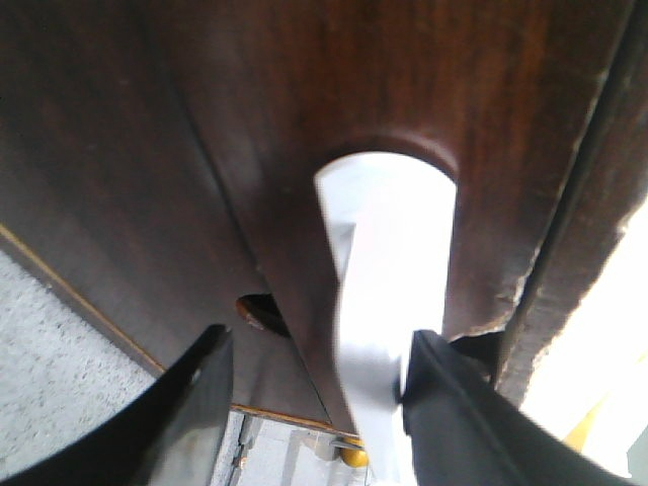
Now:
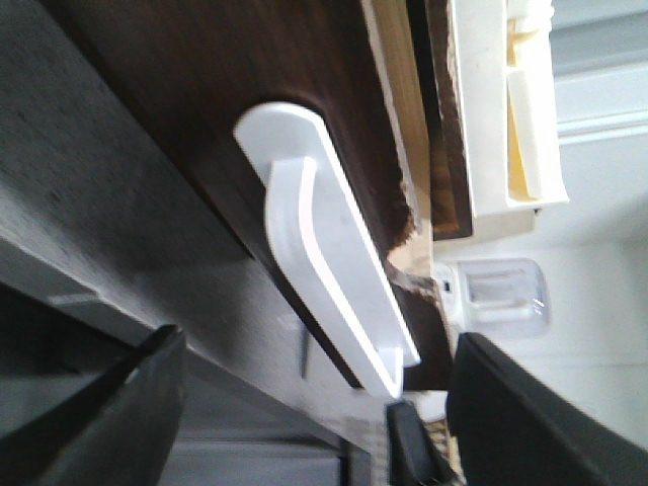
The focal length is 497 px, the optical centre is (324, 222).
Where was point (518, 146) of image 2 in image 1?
[586, 438]
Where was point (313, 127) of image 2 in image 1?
moved
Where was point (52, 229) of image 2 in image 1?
out of view
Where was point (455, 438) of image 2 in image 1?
on the gripper
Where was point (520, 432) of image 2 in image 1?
on the gripper
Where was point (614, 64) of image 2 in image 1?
out of view
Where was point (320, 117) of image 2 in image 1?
moved
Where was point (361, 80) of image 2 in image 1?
moved
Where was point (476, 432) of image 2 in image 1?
on the gripper
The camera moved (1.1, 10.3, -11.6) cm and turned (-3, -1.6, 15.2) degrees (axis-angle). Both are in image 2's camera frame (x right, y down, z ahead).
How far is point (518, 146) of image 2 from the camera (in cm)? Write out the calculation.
In image 1: (586, 438)
Lens distortion: small
Corrected for the turn = (586, 438) rotated by (3, 1.6, -15.2) degrees = (643, 334)
Disparity in y = 334 − 146 = 188 px
Pixels from centre = 334 − 222 = 112 px
Depth = (focal length × move down − pixels from centre × move ahead) / disparity = (497 × 10.3 − 112 × (-11.6)) / 188 = (5119.1 − (-1299.2)) / 188 = 6418.3 / 188 = 34.1 cm
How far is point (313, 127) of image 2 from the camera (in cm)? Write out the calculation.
In image 1: it moved, so can't triangulate
Depth by eye ≈ 14.7 cm
